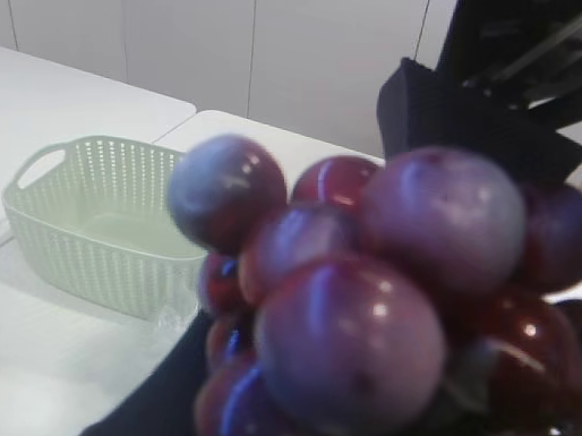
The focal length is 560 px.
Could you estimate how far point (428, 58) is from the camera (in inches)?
47.51

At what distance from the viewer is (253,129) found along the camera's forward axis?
81.9 centimetres

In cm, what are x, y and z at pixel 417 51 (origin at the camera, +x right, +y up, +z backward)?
(27.3, 36.0, -120.2)

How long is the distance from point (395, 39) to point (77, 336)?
0.96 metres

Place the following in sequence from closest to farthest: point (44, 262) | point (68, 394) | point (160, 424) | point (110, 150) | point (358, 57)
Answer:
point (160, 424) < point (68, 394) < point (44, 262) < point (110, 150) < point (358, 57)

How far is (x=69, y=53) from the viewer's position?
130.4 cm

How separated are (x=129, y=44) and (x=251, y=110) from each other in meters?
0.38

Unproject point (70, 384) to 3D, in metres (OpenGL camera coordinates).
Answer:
(-0.174, -0.131, -0.444)

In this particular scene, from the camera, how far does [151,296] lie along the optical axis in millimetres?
469

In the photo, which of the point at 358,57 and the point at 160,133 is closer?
the point at 160,133

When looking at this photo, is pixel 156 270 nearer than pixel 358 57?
Yes

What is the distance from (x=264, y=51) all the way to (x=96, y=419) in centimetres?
107.7

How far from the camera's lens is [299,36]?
1.28 meters

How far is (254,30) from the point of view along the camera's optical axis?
4.315 ft

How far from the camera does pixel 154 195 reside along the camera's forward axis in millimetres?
598

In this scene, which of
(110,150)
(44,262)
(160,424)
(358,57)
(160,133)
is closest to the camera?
(160,424)

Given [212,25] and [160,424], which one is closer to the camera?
[160,424]

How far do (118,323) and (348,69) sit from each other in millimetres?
941

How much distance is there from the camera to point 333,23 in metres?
1.23

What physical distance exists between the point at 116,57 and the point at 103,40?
71 mm

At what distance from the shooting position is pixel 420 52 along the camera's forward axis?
120.6 centimetres

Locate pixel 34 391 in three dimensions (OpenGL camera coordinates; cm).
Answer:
(-19.9, -13.4, -43.6)

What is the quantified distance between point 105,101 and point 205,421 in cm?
84.8
